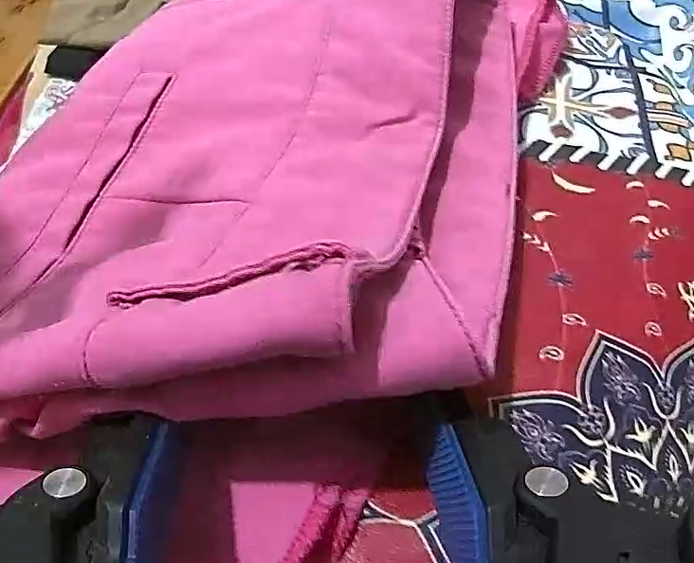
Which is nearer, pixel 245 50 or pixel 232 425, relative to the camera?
pixel 232 425

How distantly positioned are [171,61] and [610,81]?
174 mm

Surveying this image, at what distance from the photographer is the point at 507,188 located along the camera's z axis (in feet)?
0.489

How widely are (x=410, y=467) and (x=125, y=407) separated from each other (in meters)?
0.057

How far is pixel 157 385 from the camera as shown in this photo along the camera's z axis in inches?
4.08

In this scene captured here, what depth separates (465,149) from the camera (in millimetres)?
157

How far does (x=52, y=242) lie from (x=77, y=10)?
19.55 inches

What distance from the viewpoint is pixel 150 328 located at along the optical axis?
3.94 inches

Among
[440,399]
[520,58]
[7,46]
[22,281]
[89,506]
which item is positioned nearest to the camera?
[89,506]

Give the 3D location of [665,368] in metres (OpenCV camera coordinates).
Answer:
(0.080, 0.023, 0.132)

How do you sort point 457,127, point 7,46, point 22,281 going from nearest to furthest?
point 22,281 → point 457,127 → point 7,46

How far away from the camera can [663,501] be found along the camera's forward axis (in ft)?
0.370

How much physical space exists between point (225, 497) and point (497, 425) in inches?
2.11

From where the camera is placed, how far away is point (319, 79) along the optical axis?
0.579 feet

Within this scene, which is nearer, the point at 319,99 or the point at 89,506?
the point at 89,506

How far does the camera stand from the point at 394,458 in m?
0.117

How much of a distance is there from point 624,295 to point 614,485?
5.2 centimetres

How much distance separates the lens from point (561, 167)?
0.177 meters

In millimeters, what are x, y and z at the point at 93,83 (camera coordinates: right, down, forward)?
(-97, -75, 201)

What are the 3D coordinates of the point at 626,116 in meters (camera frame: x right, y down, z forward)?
(0.107, -0.060, 0.198)

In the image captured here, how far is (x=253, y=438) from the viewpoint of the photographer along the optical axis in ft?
0.385

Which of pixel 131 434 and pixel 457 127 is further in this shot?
pixel 457 127
